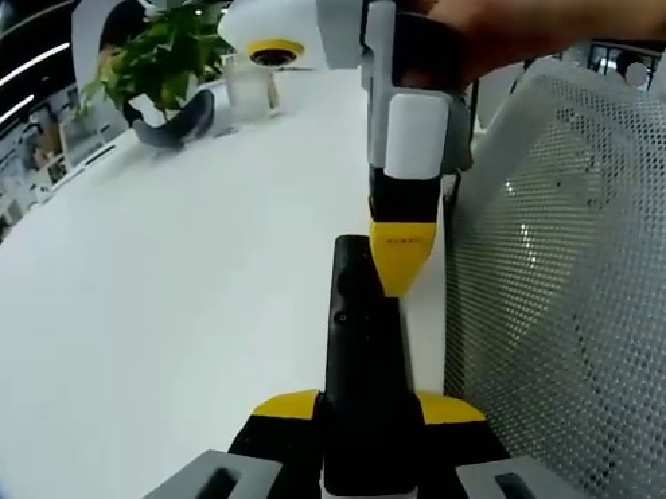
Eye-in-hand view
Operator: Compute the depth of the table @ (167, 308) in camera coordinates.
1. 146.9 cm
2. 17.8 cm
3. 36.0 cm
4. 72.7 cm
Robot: 2.
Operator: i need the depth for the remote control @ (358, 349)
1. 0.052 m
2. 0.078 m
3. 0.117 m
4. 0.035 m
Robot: 3.
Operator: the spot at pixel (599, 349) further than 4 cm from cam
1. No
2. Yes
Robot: 2.
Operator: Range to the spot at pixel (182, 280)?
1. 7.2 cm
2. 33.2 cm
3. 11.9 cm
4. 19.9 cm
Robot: 4.
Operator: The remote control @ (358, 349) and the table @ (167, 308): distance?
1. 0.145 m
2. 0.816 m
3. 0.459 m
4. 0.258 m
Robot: 1.
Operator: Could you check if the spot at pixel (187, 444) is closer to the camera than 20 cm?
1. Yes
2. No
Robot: 1.
